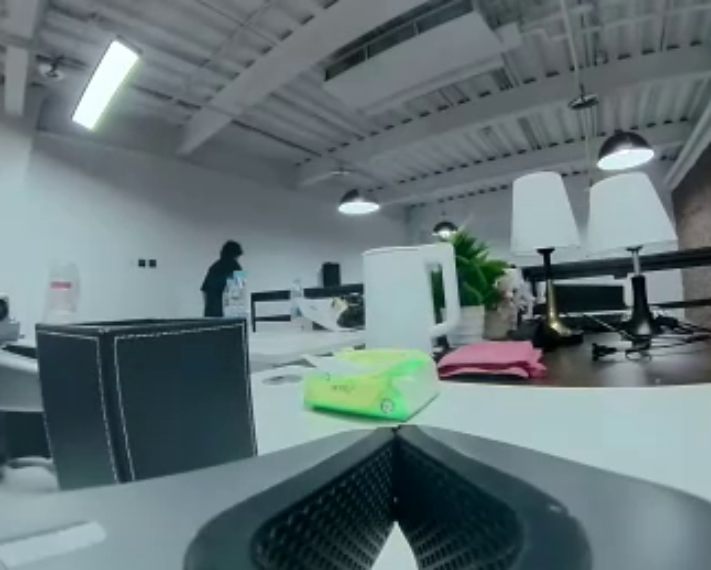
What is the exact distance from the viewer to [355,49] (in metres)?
2.43

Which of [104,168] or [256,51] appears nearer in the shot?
[256,51]

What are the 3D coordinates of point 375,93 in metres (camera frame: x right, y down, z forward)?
(0.152, -1.748, 2.766)

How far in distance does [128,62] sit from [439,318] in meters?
2.46

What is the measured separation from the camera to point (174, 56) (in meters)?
2.46

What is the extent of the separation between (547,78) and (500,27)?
4.278 feet

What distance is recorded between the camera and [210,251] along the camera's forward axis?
3977 millimetres

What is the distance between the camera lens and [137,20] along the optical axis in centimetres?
196.4

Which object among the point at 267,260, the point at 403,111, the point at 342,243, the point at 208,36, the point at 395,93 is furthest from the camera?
the point at 342,243

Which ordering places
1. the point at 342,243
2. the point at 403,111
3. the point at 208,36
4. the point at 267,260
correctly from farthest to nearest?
1. the point at 342,243
2. the point at 267,260
3. the point at 403,111
4. the point at 208,36

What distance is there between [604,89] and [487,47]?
1.41m

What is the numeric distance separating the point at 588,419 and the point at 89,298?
13.204 ft

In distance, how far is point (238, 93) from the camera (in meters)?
2.83

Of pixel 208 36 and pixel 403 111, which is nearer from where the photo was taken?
pixel 208 36

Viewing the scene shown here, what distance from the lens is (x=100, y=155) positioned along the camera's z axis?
3.05 metres

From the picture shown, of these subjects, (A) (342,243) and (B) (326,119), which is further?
(A) (342,243)

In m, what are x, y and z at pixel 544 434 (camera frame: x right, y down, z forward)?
(0.159, 0.131, 0.246)

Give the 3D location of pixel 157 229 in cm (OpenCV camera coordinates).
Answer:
(-227.1, -60.2, 354.6)

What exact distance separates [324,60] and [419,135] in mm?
1472

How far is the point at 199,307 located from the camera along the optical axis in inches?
151.32

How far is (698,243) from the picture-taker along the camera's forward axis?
315.8 centimetres

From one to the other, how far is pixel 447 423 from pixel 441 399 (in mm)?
78

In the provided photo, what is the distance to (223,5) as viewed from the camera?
6.488 feet
